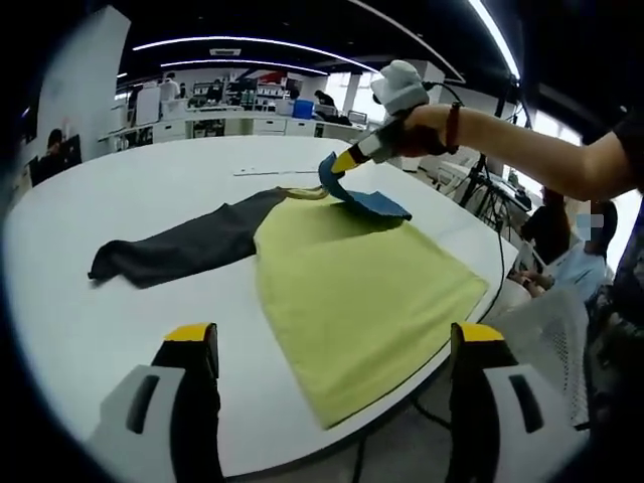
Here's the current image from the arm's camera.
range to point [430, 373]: 183 mm
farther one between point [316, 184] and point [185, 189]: point [316, 184]
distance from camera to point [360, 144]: 270 mm
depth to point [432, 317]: 248 mm
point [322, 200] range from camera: 460 mm
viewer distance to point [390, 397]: 158 mm
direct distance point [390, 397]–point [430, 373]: 58 mm
